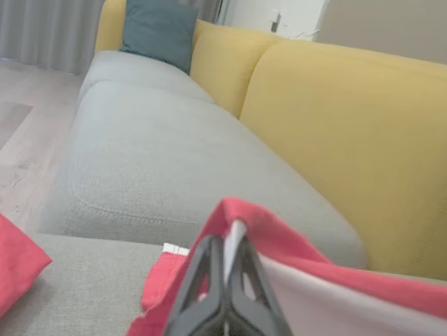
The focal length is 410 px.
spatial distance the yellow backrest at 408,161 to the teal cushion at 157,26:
225.9 cm.
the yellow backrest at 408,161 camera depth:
76.3 cm.
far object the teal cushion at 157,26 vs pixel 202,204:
The teal cushion at 157,26.
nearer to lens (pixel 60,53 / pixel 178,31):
Pixel 178,31.
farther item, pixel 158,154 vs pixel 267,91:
Pixel 267,91.
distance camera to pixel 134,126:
93.2 cm.
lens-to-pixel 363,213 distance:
83.9 cm.
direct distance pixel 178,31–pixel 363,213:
222.9 cm.
